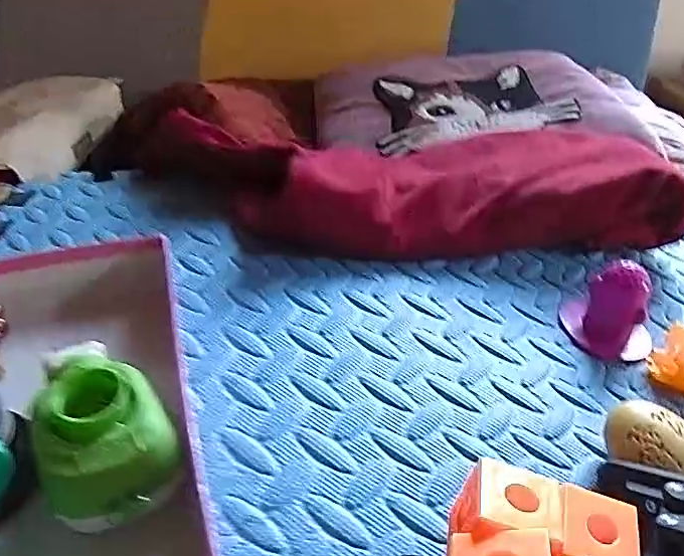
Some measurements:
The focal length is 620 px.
1. In three-dimensional space, how far apart are the spot at (x=652, y=339) and the spot at (x=361, y=209)? Use mm.
Approximately 188 mm.
2. Checking: how far is the spot at (x=69, y=470) from my camera right now? Use mm.
Roughly 178 mm.
3. how far is it the spot at (x=175, y=63) to the spot at (x=18, y=56)
Use mm.
My estimate is 276 mm.
4. In this picture, how far from the camera is the spot at (x=361, y=209)? Use mm.
That's 357 mm.
